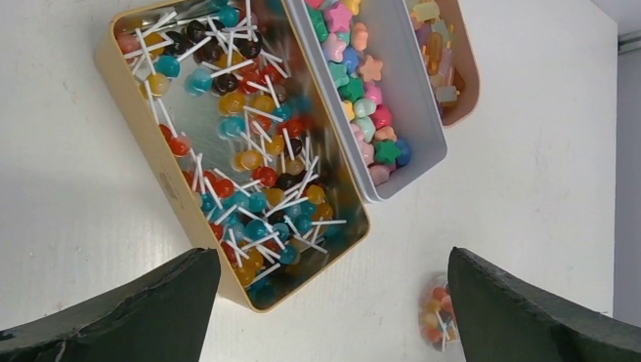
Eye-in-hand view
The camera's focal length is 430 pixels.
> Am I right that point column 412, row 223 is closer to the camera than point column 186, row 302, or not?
No
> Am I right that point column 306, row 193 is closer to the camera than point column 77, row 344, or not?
No
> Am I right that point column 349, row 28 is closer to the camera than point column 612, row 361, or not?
No
